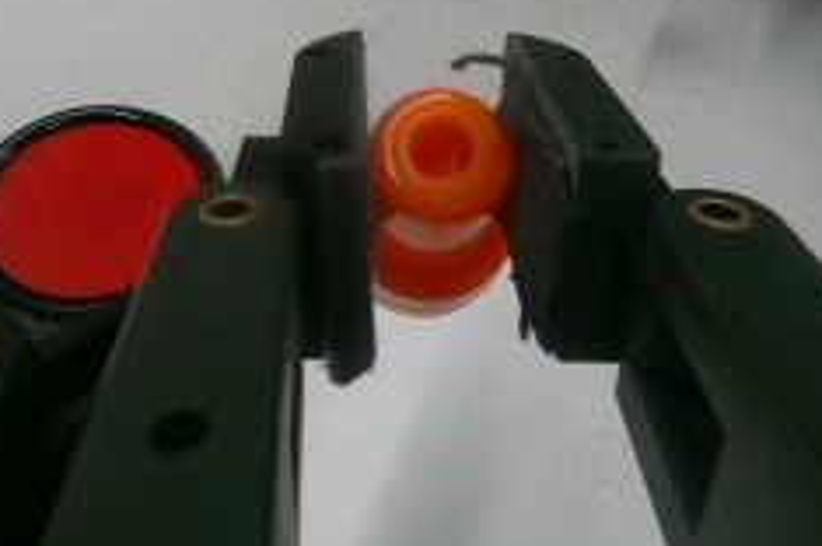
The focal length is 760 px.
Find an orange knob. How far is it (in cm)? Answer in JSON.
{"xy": [438, 145], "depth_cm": 10.6}
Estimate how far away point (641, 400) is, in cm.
8.0
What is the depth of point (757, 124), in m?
0.268
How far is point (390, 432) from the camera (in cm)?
18.6
